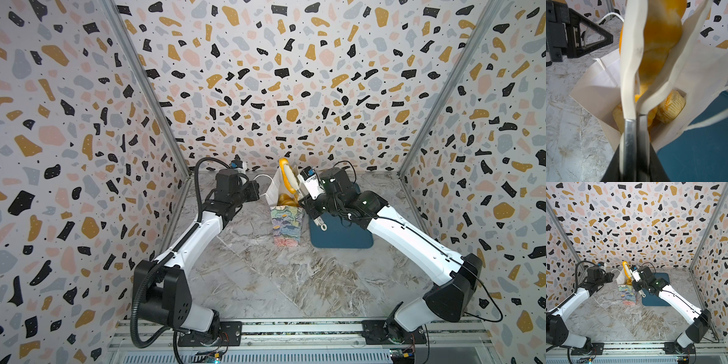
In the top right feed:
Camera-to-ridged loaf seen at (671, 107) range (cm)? 20.6 cm
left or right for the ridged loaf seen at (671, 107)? right
